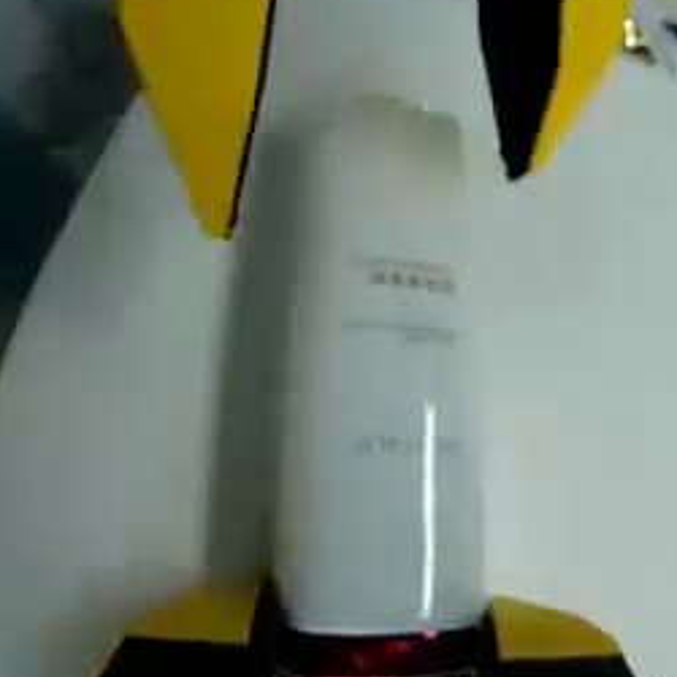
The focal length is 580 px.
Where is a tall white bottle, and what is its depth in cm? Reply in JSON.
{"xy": [380, 529], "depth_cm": 9.5}
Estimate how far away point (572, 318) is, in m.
0.174
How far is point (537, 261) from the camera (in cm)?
17.8
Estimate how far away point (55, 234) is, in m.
0.140
